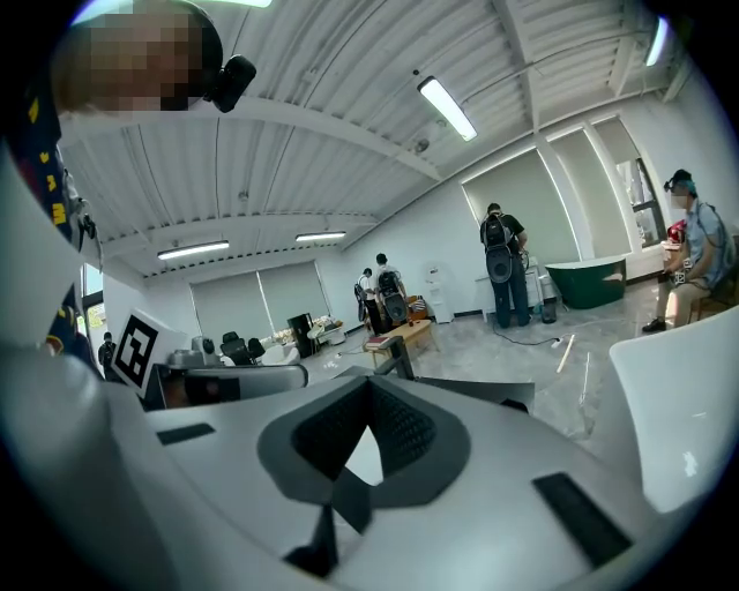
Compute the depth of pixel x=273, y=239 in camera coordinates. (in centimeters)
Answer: The camera is 356.4 cm from pixel x=273, y=239.
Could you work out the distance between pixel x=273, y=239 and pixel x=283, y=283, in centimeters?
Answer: Approximately 124.7 cm.
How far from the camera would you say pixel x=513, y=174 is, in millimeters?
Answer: 2153 mm, roughly.
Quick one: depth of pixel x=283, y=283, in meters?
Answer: 4.345 m or so.
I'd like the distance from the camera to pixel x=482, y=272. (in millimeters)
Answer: 2948 mm or so.
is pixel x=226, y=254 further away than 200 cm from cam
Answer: yes
